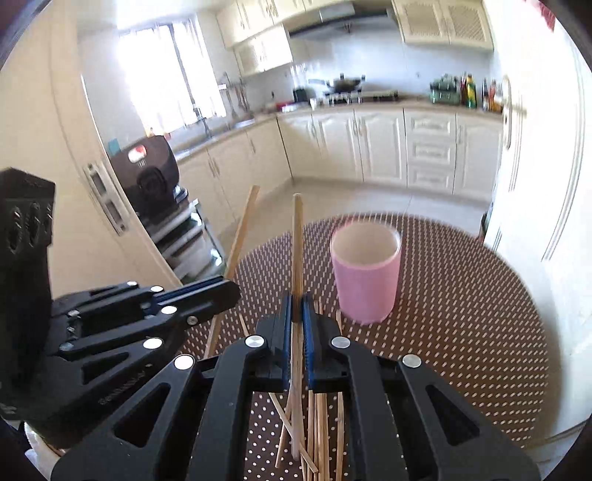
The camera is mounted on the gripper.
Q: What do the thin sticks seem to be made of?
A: The thin sticks seem to be made of wood.
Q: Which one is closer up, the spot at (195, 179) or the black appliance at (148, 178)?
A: It's the black appliance at (148, 178).
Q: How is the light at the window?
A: The window is very bright and looks overexposed.
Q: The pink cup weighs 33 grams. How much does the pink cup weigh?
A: 33 grams
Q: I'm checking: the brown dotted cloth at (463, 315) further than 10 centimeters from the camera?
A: yes
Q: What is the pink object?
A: A cup
